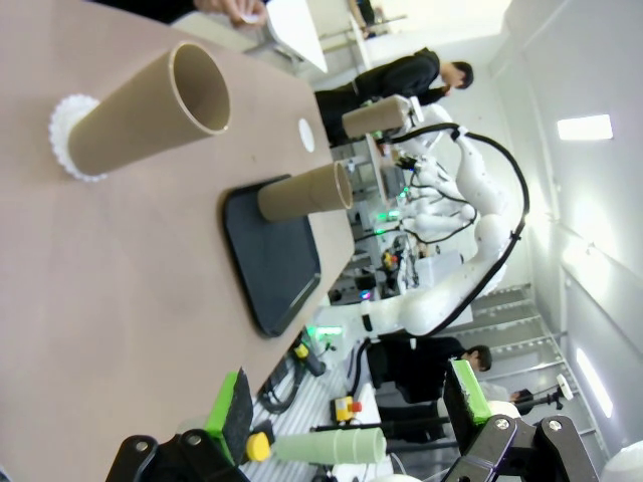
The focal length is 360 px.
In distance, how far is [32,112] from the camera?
0.253m

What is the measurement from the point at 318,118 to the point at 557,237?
399.7cm

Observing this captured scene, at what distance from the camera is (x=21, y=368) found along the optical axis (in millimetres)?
214

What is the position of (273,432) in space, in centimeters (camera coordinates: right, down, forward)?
(-11.8, 45.8, 81.8)

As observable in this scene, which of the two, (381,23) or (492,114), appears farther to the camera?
(492,114)

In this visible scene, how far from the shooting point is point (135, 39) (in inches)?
15.75

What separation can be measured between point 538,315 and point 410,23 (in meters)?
4.397

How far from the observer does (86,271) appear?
0.304 m

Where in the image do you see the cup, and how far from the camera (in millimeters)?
(152, 105), 246 millimeters

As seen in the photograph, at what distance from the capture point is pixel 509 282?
16.434 feet

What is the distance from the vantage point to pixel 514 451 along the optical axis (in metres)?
0.080

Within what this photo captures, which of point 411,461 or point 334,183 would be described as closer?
point 334,183

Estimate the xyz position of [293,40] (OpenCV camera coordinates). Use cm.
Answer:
(-9.6, -71.7, 113.2)

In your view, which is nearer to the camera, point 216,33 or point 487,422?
point 487,422

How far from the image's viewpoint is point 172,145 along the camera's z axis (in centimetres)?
28.8

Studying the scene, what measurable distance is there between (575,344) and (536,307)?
1.256 m

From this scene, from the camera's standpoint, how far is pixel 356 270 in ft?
9.687

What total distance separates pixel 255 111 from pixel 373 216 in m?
2.161
